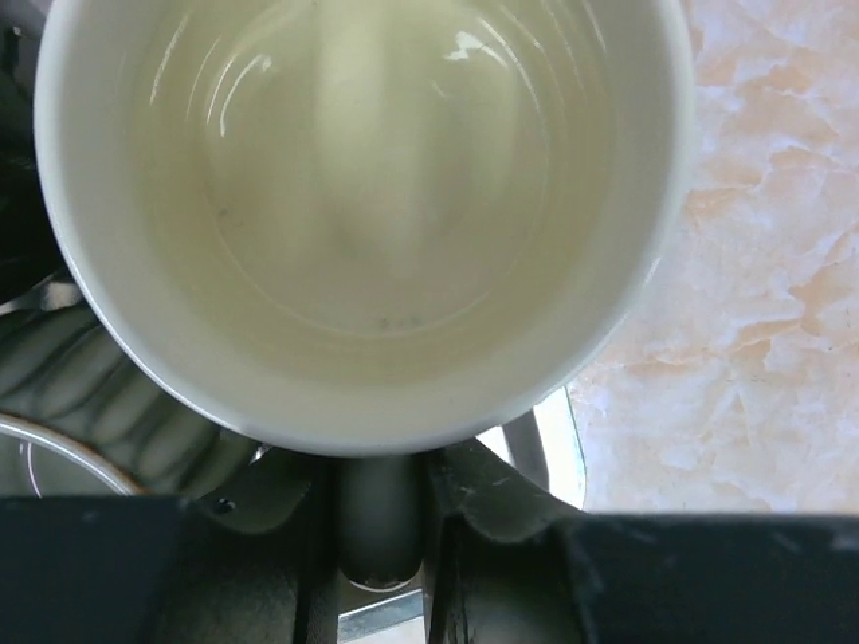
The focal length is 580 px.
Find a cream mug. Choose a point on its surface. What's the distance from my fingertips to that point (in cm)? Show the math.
Where the fingertips would meet: pixel (382, 397), depth ≈ 14.9 cm
Cream mug: pixel (363, 181), depth ≈ 12.8 cm
Ahead = object depth - fingertip depth = 12.8 - 14.9 = -2.1 cm
Right of the fingertips ≈ -0.4 cm
Down from the fingertips ≈ -5.0 cm
Distance = √(ahead² + right² + down²) = √((-2.1)² + (-0.4)² + (-5.0)²) = 5.4 cm
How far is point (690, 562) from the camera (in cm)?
3.2
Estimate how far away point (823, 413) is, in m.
0.195
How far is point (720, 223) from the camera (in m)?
0.181
